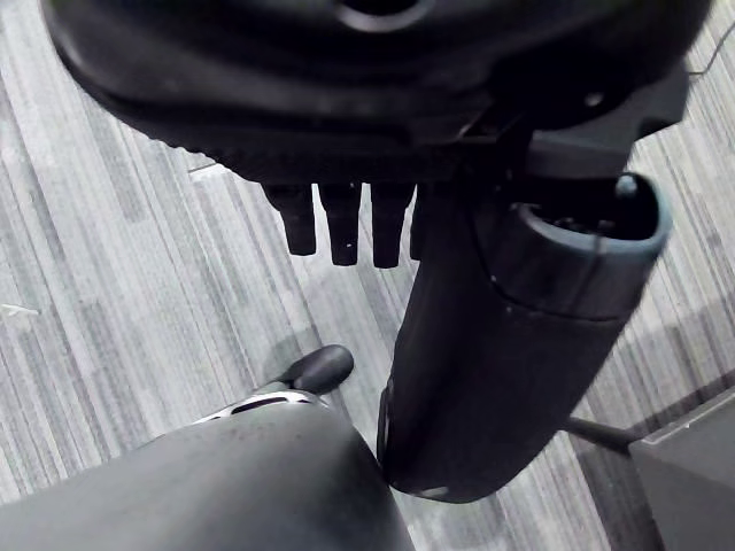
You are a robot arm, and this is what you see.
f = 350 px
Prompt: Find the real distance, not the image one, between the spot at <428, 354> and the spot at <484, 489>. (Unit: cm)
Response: 6.2cm.

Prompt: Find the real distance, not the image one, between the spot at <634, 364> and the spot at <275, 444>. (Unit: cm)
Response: 84.9cm.

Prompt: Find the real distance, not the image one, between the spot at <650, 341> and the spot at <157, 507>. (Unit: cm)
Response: 91.7cm.

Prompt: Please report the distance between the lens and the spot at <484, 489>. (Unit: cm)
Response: 11.0cm.

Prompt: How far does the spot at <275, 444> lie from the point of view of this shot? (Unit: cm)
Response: 11.4cm.

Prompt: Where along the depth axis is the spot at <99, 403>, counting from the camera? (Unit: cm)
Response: 58.9cm.

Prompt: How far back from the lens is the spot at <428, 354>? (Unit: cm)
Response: 7.9cm.

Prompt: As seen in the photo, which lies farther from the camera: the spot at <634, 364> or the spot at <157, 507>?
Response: The spot at <634, 364>.

